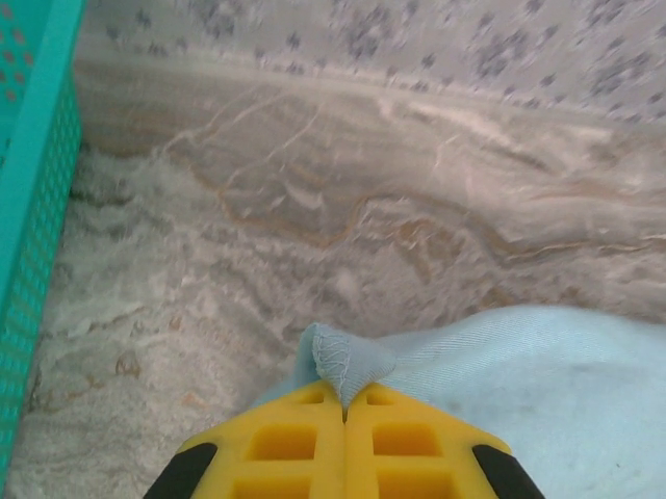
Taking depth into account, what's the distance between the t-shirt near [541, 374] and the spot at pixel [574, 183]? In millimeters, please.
approx. 196 mm
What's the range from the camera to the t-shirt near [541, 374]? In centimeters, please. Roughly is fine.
approx. 23 cm
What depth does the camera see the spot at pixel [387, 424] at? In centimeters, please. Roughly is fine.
approx. 7 cm
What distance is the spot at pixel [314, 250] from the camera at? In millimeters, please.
approx. 281 mm
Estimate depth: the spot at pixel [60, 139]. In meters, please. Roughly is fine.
approx. 0.23 m
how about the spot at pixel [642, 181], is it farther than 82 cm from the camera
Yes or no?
no
